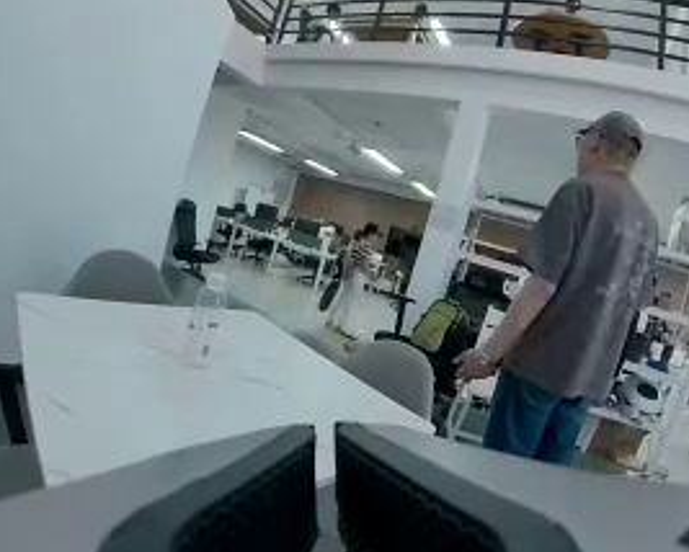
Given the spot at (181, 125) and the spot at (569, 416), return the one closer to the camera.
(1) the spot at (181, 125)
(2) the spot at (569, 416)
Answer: (2)
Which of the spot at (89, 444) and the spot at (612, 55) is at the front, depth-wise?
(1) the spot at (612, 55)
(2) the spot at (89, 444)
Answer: (2)
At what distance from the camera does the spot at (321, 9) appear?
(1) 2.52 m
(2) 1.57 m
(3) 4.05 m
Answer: (3)
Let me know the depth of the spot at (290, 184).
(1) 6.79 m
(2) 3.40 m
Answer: (1)
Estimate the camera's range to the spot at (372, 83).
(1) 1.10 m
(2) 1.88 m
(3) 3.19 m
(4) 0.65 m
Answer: (3)
